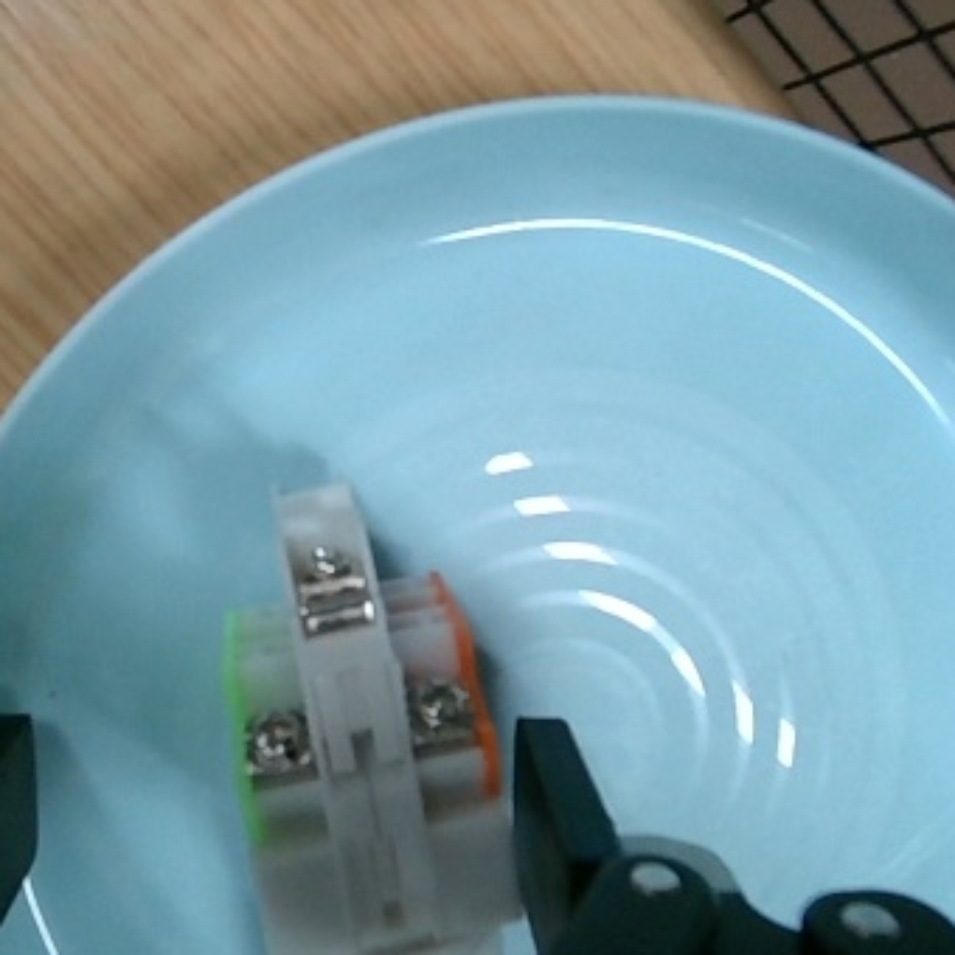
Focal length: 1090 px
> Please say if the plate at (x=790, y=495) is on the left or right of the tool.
right
